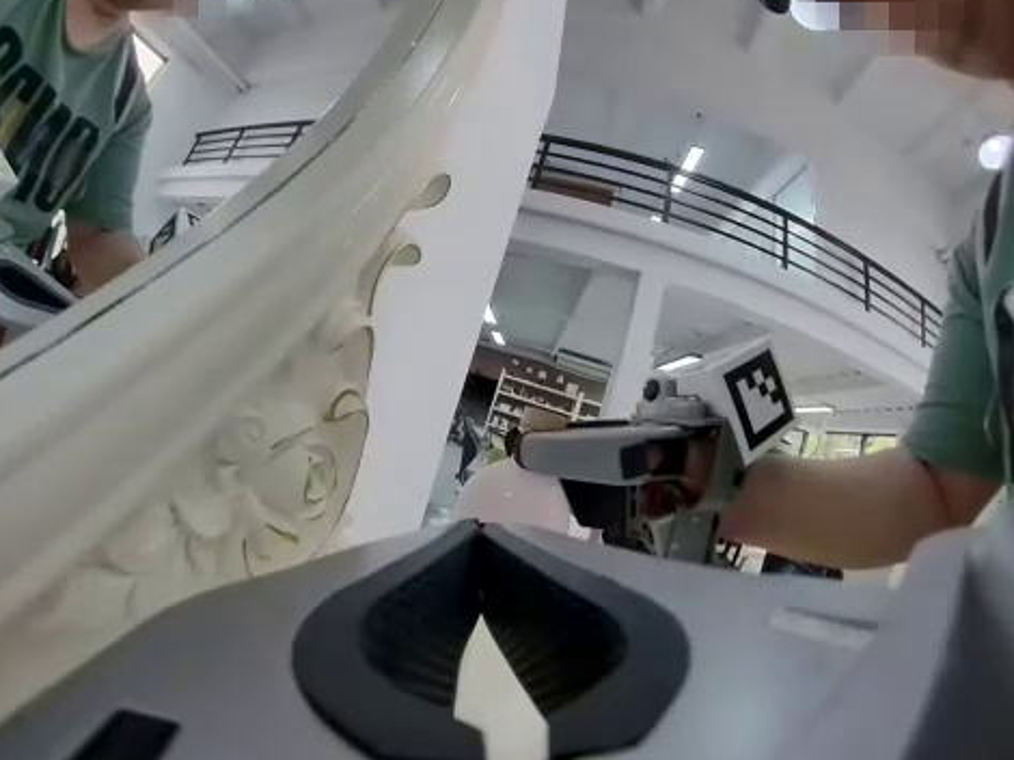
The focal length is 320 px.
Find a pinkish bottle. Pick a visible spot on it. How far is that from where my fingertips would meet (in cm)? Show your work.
Where the fingertips would meet: at (492, 512), depth ~ 11.0 cm
Pinkish bottle: at (518, 491), depth ~ 19.7 cm
Forward = object depth - fingertip depth = 19.7 - 11.0 = 8.7 cm
Right of the fingertips ~ 2.3 cm
Down from the fingertips ~ 2.8 cm
Total distance = sqrt(forward**2 + right**2 + down**2) = sqrt(8.7**2 + 2.3**2 + 2.8**2) = 9.4 cm
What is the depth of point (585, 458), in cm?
18.3
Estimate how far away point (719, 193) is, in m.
2.747
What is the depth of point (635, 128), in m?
3.578
